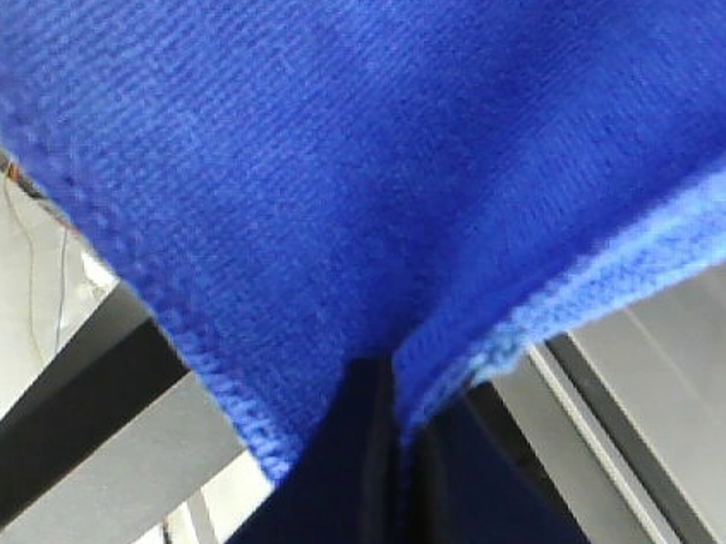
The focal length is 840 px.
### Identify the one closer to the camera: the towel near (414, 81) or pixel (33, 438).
The towel near (414, 81) is nearer.

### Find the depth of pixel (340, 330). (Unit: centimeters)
The camera is 12.2 centimeters from pixel (340, 330).

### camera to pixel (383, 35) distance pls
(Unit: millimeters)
It's about 119 millimeters away.

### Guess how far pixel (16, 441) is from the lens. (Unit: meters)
About 0.267 meters from the camera.

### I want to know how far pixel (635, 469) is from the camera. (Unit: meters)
About 0.323 meters.

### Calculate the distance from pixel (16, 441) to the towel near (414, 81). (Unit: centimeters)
Approximately 20.0 centimeters.

